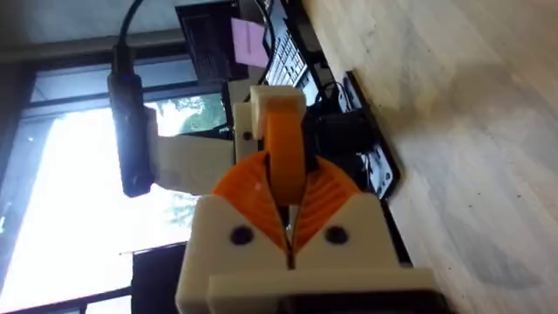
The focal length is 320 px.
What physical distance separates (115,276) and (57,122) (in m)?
1.76

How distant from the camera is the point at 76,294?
2.62 meters

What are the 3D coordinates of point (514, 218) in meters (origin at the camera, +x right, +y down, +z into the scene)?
(0.169, 0.048, 0.232)

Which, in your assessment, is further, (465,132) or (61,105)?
(61,105)

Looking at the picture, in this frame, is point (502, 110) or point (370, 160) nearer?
point (502, 110)

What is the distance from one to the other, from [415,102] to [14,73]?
417.7cm

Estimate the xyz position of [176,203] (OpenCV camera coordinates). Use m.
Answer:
(-1.041, 0.500, 3.124)

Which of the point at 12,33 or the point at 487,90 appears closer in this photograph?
the point at 487,90

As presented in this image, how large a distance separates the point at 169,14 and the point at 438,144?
3697 mm

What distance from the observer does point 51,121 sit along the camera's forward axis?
331.2 centimetres

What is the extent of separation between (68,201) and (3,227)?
1.685ft

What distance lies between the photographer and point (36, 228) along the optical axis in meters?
2.85

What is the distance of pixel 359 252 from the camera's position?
132mm

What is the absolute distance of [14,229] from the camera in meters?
2.80

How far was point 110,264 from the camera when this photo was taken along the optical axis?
279.6 cm

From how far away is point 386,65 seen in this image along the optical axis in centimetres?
39.0

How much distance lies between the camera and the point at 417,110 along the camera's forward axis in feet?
1.11

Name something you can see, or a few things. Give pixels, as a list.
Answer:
- holder [261,98]
